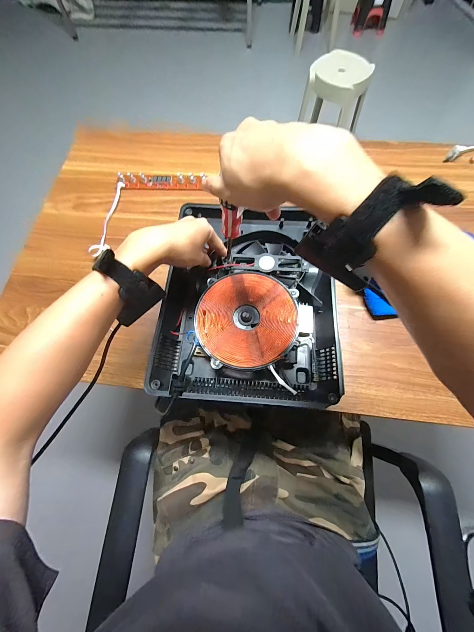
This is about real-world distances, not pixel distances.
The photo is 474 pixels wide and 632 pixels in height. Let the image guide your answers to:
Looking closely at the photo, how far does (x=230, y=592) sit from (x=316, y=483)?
26.2 cm

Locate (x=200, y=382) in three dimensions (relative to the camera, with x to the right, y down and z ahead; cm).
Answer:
(-5.5, 10.0, 38.9)

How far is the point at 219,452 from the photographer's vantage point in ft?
1.711

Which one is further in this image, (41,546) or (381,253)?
(41,546)

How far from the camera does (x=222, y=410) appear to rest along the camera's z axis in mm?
553

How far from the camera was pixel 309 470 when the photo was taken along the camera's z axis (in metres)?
0.490

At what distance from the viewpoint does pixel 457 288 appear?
151mm

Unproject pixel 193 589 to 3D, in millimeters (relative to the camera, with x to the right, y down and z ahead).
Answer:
(-46, 290, 274)

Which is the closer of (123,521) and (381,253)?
(381,253)

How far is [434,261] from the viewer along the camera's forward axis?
154mm

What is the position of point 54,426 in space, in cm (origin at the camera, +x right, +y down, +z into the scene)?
(-35.4, 21.4, 49.9)

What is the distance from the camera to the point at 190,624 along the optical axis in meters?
0.235

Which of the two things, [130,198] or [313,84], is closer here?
[130,198]

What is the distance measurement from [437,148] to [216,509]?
877mm

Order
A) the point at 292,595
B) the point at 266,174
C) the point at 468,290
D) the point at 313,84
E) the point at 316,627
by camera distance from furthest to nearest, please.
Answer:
the point at 313,84 → the point at 292,595 → the point at 316,627 → the point at 266,174 → the point at 468,290

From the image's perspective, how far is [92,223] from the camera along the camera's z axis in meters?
0.539

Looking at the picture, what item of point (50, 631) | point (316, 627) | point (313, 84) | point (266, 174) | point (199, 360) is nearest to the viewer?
point (266, 174)

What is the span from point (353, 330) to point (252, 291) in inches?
7.21

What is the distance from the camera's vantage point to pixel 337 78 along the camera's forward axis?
117.2cm

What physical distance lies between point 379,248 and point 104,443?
0.665 meters

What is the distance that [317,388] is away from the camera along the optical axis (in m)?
0.387

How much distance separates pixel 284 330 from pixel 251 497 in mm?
317

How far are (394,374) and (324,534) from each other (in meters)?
0.292
